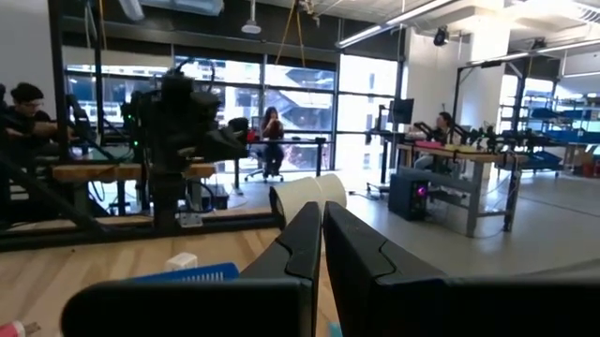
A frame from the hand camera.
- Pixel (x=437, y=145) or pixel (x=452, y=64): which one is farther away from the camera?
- Pixel (x=452, y=64).
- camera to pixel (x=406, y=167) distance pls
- Around 378 cm.
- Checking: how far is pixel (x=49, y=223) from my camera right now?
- Around 73 cm.
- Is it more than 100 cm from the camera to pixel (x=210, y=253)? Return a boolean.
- False
